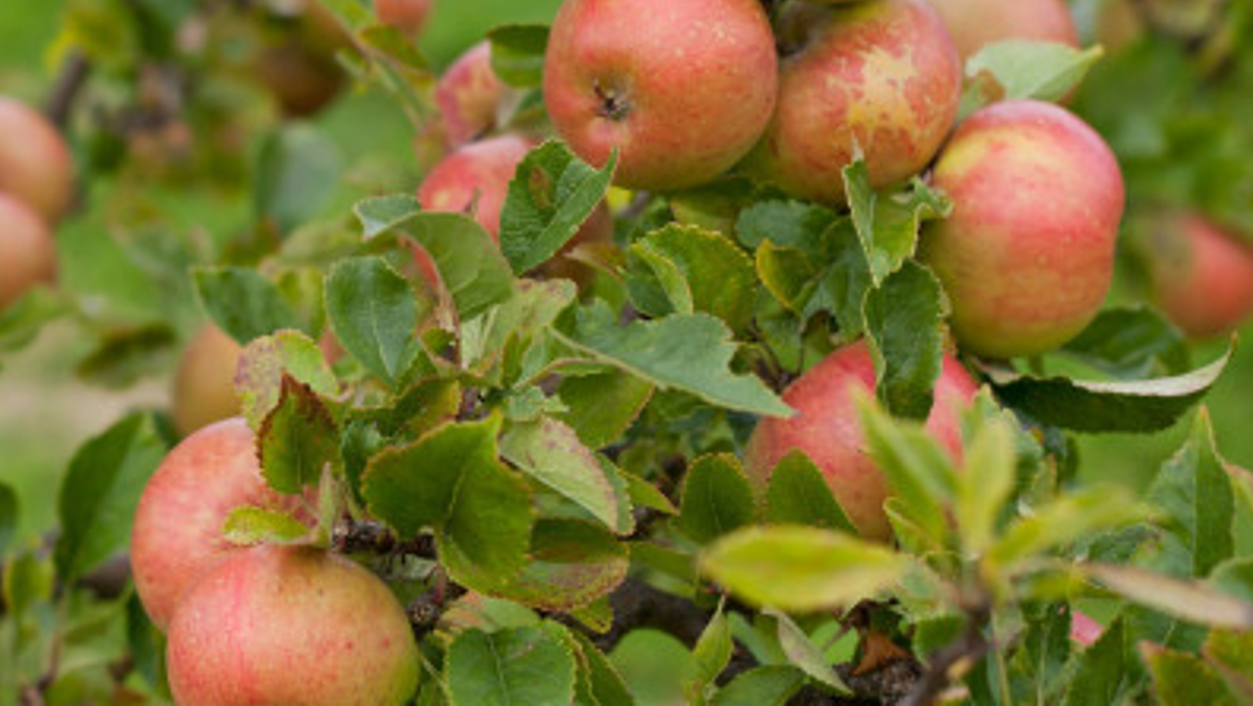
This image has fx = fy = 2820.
Input: How far is the blushed apple at <662, 68> from me, looking through this camera?
A. 287.3 centimeters
B. 147.3 centimeters
C. 75.5 centimeters
D. 38.7 centimeters
Output: C
Input: Tell me the distance from the camera to the unripe apple at <1023, 229>.
A. 162.4 centimeters
B. 78.4 centimeters
Output: B
Input: In this picture, how far from the camera is the green leaf at <1105, 400>?
A. 79.4 centimeters
B. 41.8 centimeters
Output: A
Input: Is the spot at pixel <425, 523> in excess of 200 centimeters from the lens?
A. No
B. Yes
Output: A
Input: Depth to the spot at pixel <1042, 261>, please.
A. 272.8 centimeters
B. 78.5 centimeters
C. 146.3 centimeters
D. 42.1 centimeters
Output: B
